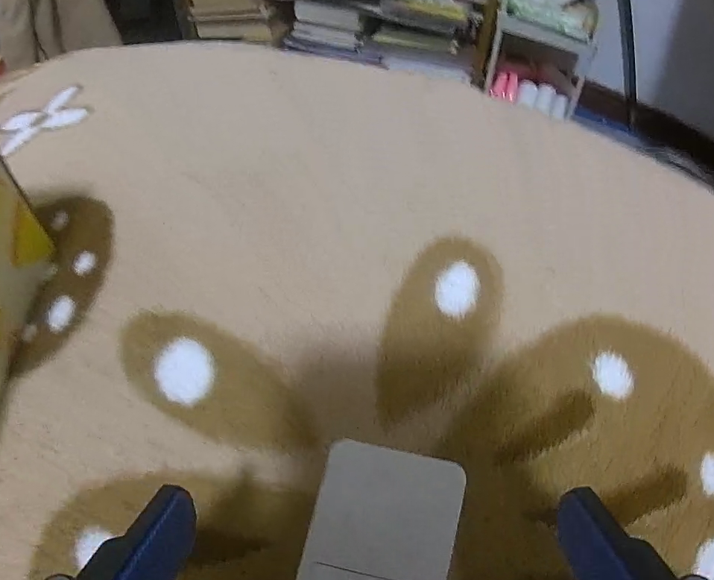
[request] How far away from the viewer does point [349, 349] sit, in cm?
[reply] 18.6 centimeters.
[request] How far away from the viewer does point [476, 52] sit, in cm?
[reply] 85.8 centimeters.
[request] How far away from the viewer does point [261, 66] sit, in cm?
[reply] 32.4 centimeters.
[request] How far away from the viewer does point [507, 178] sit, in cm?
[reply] 24.9 centimeters.
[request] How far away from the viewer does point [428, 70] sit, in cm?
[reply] 92.0 centimeters.
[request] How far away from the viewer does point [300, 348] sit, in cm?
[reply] 18.6 centimeters.
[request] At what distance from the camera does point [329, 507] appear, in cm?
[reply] 14.0 centimeters.
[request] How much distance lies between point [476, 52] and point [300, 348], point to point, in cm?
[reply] 89.9 centimeters.
